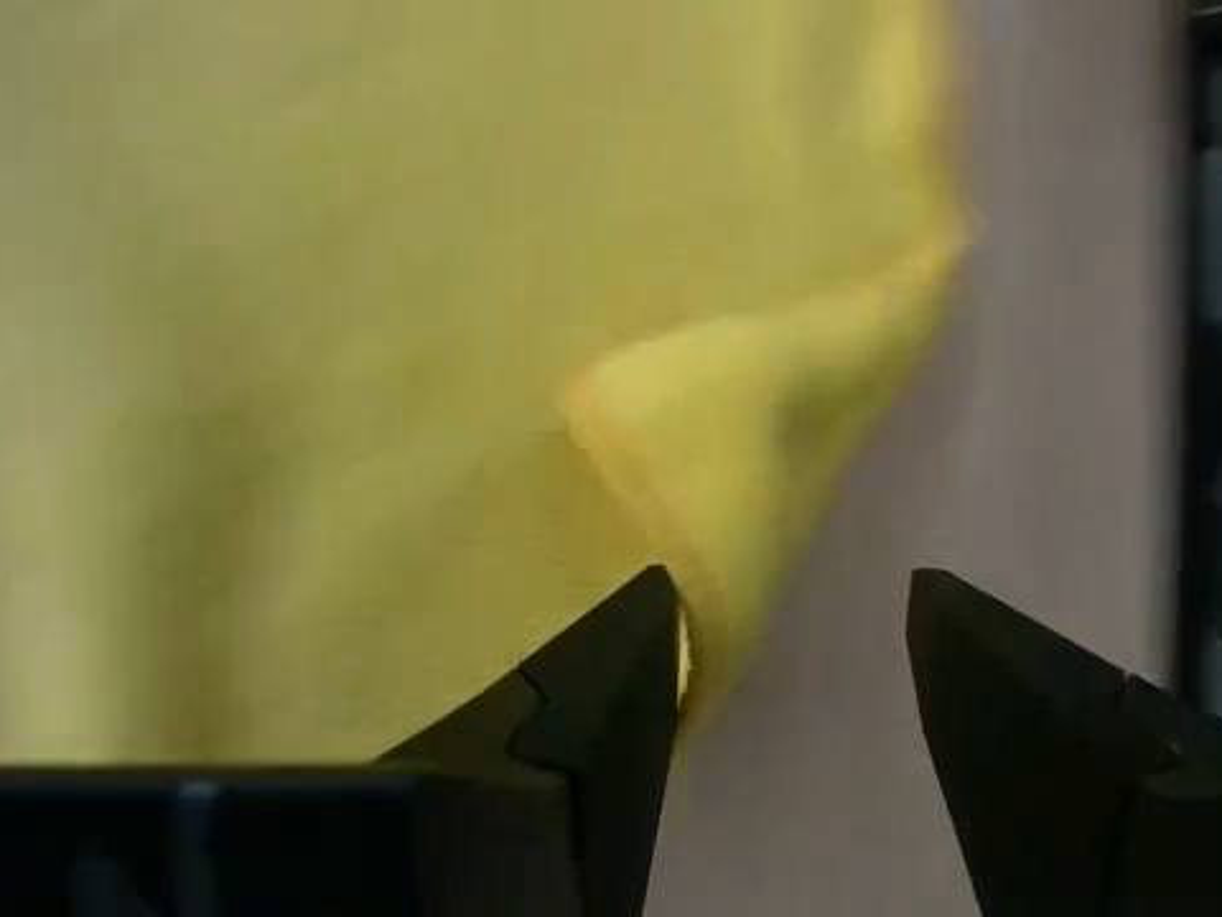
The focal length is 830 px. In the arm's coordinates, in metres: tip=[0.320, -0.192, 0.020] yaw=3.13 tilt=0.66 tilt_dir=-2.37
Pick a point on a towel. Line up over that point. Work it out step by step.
Towel: at (729, 436)
Going straight down, the gripper lands at: (704, 598)
Gap right in the image ~ 0.004 m
Gap up in the image ~ 0.027 m
Image right, in the arm's axes = (cos(yaw), sin(yaw)) = (cos(3.13), sin(3.13)) = (-1.000, 0.012)
Image up, in the arm's axes = (-sin(yaw), cos(yaw)) = (-0.012, -1.000)
Move = gap right * image right + gap up * image up = 0.004 * (-1.000, 0.012) + 0.027 * (-0.012, -1.000) = (-0.004, -0.027) m
Goal = tip + move = (0.320, -0.192) + (-0.004, -0.027) = (0.316, -0.219) m
Length of the move = sqrt((-0.004)**2 + (-0.027)**2) = 0.027 m
Already lined up (within 0.02 m)? 0.027 >= 0.02, so no
